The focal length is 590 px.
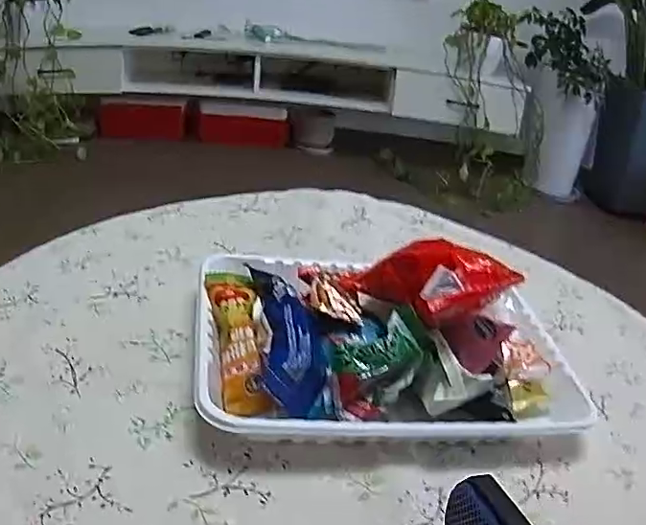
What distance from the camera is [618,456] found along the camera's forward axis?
418 mm

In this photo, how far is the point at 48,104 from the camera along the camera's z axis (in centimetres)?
219.6

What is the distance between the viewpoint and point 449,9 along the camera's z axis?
8.042 feet

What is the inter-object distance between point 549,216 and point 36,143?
2.12m

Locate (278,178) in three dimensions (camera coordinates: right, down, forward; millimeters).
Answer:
(-159, -310, 2168)

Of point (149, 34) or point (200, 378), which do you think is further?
point (149, 34)

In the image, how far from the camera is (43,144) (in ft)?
7.23

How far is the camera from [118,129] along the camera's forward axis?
2437 millimetres

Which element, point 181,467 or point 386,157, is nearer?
point 181,467

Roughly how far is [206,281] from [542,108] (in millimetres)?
2314

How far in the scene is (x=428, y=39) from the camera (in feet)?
8.14

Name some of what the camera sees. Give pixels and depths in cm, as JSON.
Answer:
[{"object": "white tray", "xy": [396, 428], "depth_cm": 36.4}, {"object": "red packet", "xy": [441, 275], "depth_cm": 42.4}]

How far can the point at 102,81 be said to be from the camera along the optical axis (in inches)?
89.91

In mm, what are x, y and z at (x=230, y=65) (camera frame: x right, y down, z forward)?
(-381, -877, 2499)

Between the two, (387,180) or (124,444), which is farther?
(387,180)

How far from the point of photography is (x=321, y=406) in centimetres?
39.4

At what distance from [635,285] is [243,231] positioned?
1769 mm

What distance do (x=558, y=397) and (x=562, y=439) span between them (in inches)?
1.31
